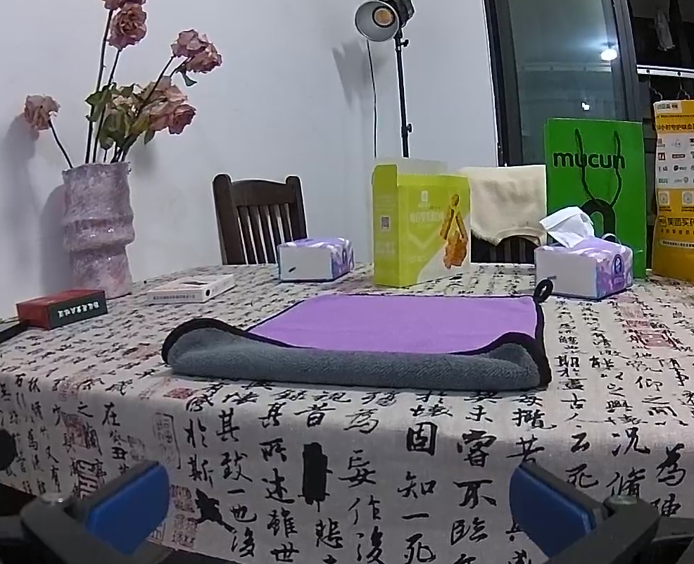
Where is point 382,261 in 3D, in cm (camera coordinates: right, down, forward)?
(5.4, -3.1, 79.5)

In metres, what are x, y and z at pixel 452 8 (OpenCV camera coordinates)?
(0.488, -1.288, 2.178)

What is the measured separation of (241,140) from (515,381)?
130.6cm

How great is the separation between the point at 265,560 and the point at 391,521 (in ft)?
0.342

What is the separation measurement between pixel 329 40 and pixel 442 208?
4.864 ft

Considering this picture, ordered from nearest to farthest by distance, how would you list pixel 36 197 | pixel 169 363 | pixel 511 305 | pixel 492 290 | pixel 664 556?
pixel 664 556 → pixel 169 363 → pixel 511 305 → pixel 492 290 → pixel 36 197

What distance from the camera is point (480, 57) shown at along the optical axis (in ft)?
7.158

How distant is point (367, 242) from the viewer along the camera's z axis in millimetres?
2295

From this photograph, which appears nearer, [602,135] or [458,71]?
[602,135]

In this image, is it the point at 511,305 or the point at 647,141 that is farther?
the point at 647,141

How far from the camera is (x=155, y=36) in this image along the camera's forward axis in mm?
1109

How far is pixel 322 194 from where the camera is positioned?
195.2 centimetres

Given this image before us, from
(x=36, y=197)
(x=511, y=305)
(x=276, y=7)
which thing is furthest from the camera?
(x=276, y=7)

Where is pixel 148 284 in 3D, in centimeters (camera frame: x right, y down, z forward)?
(-40.6, -0.2, 102.4)

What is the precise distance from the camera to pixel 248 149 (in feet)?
4.946

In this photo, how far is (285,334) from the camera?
513 mm

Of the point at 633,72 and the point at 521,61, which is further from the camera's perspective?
the point at 521,61

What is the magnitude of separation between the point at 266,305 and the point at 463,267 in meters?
0.384

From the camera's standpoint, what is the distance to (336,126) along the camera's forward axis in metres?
2.086

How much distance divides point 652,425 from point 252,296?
604 millimetres

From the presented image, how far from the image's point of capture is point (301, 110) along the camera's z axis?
181.6cm

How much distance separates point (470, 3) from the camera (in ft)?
7.055

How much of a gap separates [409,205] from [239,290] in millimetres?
304
